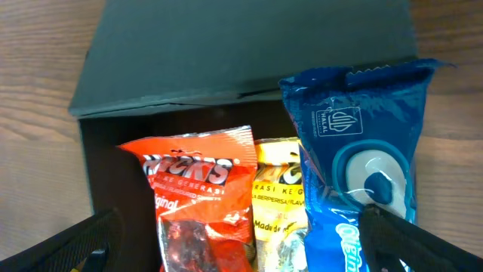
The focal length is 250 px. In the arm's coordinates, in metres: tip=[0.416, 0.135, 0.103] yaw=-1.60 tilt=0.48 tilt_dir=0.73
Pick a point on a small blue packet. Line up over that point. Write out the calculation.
Small blue packet: pixel (356, 110)
Spot straight below the gripper: (273, 182)
Error right in the picture ≈ 0.041 m
Error up in the picture ≈ 0.044 m
Picture right, in the arm's axes = (cos(yaw), sin(yaw)) = (cos(-1.60), sin(-1.60)) = (-0.029, -1.000)
Picture up, in the arm's axes = (-sin(yaw), cos(yaw)) = (1.000, -0.029)
Move = error right * picture right + error up * picture up = 0.041 * (-0.029, -1.000) + 0.044 * (1.000, -0.029) = (0.043, -0.042) m
Target = tip + move = (0.416, 0.135) + (0.043, -0.042) = (0.459, 0.093) m
Length of the move = sqrt(0.043^2 + (-0.042)^2) = 0.060 m
Lined up before the move (within 0.02 m)? 0.060 >= 0.02, so no
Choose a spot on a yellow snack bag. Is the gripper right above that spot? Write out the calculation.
Yellow snack bag: pixel (277, 192)
Spot straight below the gripper: (273, 182)
Error right in the picture ≈ 0.003 m
Error up in the picture ≈ -0.005 m
Picture right, in the arm's axes = (cos(yaw), sin(yaw)) = (cos(-1.60), sin(-1.60)) = (-0.029, -1.000)
Picture up, in the arm's axes = (-sin(yaw), cos(yaw)) = (1.000, -0.029)
Move = error right * picture right + error up * picture up = 0.003 * (-0.029, -1.000) + (-0.005) * (1.000, -0.029) = (-0.005, -0.003) m
Target = tip + move = (0.416, 0.135) + (-0.005, -0.003) = (0.411, 0.132) m
Length of the move = sqrt((-0.005)^2 + (-0.003)^2) = 0.006 m
Lined up (within 0.02 m)? 0.006 < 0.02, so yes
